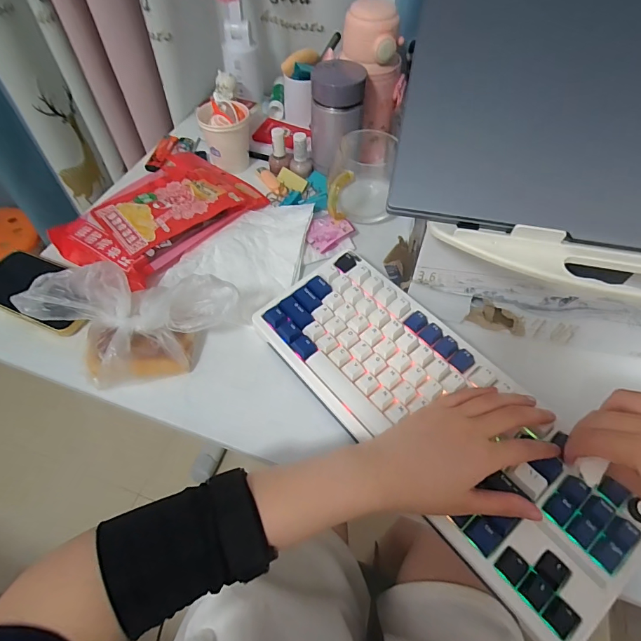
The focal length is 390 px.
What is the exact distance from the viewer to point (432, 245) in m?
0.349

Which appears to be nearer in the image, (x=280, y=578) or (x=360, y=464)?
(x=360, y=464)

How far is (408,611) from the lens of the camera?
0.459m

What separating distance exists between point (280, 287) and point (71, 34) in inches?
21.82

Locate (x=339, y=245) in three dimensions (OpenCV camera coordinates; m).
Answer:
(0.024, -0.094, 0.492)

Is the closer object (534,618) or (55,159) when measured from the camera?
(534,618)

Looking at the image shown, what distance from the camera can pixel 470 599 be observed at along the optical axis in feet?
1.579

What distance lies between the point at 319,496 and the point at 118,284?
282mm

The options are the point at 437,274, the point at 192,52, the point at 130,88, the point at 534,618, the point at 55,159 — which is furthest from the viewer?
the point at 55,159

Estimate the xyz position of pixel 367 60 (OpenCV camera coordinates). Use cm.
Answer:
(6.0, -33.0, 49.8)

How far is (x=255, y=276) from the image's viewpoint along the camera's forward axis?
46.6 cm

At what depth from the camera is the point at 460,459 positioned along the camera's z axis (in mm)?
283

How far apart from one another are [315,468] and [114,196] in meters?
0.452

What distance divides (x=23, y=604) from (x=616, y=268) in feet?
1.421

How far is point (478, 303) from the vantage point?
413 millimetres

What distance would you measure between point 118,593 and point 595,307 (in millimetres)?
432

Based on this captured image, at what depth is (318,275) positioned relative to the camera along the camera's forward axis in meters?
0.427

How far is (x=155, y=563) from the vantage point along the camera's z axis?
229mm

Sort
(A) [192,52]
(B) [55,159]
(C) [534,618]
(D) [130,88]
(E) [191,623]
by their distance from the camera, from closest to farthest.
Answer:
(C) [534,618]
(E) [191,623]
(A) [192,52]
(D) [130,88]
(B) [55,159]

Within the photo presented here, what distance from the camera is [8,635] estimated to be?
194 millimetres

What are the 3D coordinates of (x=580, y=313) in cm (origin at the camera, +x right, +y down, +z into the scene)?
(25.2, -0.6, 38.0)

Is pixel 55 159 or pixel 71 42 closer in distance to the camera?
pixel 71 42

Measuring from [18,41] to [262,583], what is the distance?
897 millimetres
